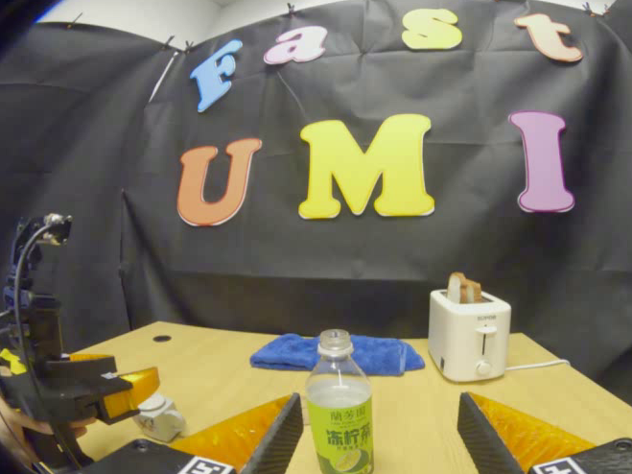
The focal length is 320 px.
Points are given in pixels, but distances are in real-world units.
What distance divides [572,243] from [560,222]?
6.4cm

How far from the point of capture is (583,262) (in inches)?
19.80

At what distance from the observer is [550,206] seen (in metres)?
0.538

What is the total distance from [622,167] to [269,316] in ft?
3.390

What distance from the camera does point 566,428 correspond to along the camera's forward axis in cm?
21.7

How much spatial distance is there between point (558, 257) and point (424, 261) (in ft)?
1.072

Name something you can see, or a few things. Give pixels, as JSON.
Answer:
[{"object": "water bottle", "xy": [339, 409]}]

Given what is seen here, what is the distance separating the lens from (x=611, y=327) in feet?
1.460

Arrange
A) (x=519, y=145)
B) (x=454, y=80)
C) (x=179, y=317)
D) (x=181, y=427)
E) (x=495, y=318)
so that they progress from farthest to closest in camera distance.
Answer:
(x=179, y=317) > (x=454, y=80) > (x=519, y=145) > (x=495, y=318) > (x=181, y=427)

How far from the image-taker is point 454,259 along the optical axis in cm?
64.0

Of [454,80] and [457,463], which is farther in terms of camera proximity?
[454,80]

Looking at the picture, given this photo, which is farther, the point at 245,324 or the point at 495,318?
the point at 245,324

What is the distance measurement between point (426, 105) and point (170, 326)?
3.363 ft

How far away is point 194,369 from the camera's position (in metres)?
0.533

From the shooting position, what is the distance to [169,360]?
573 millimetres

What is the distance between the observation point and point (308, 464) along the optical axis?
0.261m

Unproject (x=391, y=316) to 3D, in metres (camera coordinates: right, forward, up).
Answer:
(0.177, 0.694, -0.215)

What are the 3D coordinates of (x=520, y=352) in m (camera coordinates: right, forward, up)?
(0.426, 0.503, -0.280)
